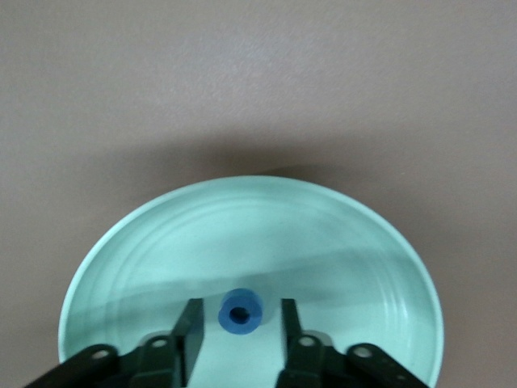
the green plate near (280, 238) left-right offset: right: 0.021 meters
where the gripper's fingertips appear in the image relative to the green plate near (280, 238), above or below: below
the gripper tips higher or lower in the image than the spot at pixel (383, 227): lower
